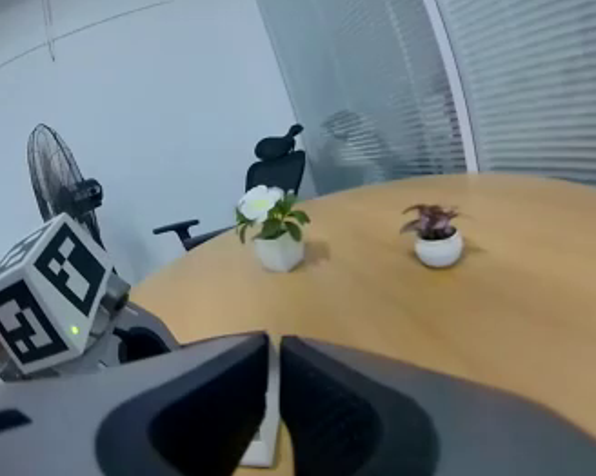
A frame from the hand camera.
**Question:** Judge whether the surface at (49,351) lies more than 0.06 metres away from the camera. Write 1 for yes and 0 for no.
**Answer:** 1

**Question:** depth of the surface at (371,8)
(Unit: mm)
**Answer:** It's roughly 694 millimetres from the lens.

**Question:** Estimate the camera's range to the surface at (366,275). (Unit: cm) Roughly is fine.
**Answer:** 39 centimetres, roughly.

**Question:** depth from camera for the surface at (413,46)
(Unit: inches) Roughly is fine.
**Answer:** It's roughly 26 inches from the lens.

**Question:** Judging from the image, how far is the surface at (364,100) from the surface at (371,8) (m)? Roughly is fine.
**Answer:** Somewhere around 0.35 metres.

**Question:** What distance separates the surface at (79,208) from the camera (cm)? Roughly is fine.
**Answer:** 109 centimetres from the camera.

